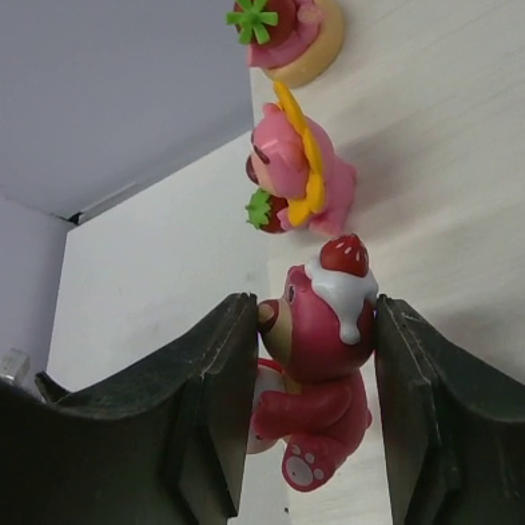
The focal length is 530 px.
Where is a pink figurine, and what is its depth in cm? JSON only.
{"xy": [314, 330], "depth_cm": 12.6}
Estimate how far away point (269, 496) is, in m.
0.59
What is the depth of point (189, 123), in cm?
92.9
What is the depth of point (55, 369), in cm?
91.4
